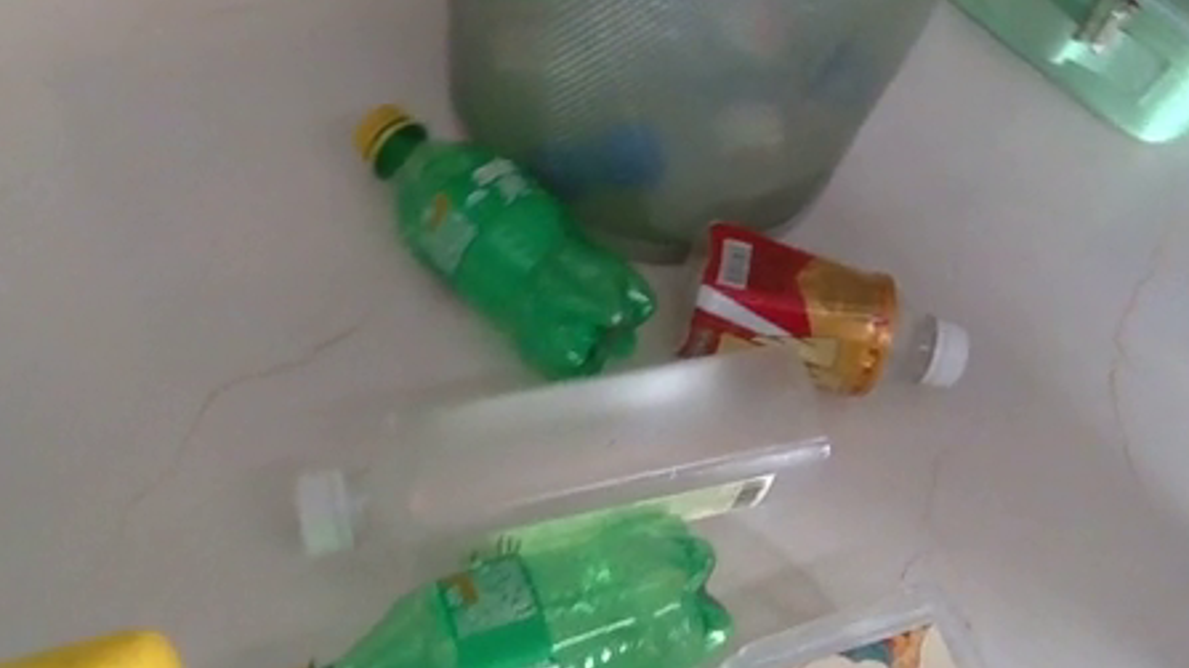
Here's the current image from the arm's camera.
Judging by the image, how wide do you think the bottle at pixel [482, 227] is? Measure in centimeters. 5.7 centimeters
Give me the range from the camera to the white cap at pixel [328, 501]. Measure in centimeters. 37.4 centimeters
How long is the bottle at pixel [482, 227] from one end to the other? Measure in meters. 0.163 meters
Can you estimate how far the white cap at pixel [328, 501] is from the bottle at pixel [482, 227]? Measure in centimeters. 12.9 centimeters
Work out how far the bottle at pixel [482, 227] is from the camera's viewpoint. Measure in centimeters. 44.0 centimeters
